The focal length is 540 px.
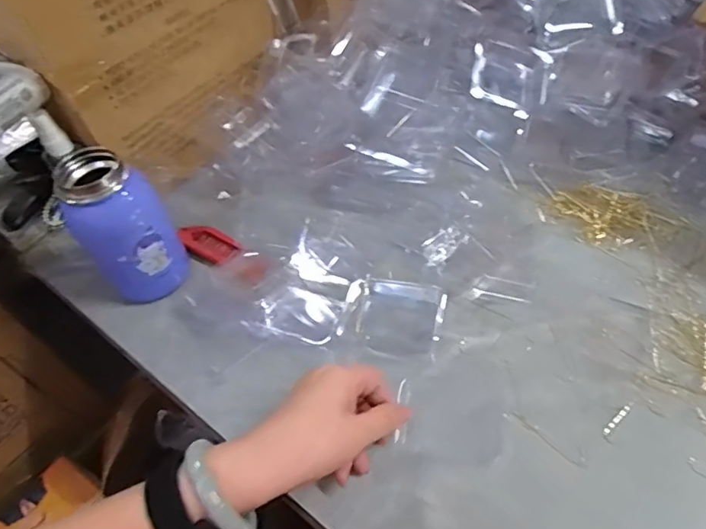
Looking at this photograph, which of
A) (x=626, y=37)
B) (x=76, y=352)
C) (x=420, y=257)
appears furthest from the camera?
(x=76, y=352)

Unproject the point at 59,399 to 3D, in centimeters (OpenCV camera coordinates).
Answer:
(-37.7, 17.3, 73.7)

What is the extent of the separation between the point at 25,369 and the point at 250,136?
38.8cm

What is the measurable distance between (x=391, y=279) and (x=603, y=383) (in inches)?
7.94

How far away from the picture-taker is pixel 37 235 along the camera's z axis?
632 mm

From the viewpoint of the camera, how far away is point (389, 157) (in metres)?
0.584

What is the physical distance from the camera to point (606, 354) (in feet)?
1.455

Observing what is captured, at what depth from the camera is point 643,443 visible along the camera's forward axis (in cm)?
39.6

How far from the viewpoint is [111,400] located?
80.2cm

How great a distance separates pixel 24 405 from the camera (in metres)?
0.709

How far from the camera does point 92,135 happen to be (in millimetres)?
542

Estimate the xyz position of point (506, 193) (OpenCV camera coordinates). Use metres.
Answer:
(0.167, -0.078, 0.566)

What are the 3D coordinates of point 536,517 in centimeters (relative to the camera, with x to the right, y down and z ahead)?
(12.9, 17.5, 37.7)

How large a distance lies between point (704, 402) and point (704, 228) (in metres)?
0.192

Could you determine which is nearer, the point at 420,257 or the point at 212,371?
the point at 212,371

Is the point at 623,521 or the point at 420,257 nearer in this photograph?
the point at 623,521

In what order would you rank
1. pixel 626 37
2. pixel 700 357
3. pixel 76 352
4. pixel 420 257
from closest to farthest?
pixel 700 357 → pixel 420 257 → pixel 626 37 → pixel 76 352

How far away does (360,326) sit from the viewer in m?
0.482

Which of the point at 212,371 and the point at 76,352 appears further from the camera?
the point at 76,352

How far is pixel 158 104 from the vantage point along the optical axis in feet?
1.924

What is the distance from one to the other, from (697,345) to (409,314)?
24.5cm

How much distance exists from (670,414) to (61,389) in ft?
2.295

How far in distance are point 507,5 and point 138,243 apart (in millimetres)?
526
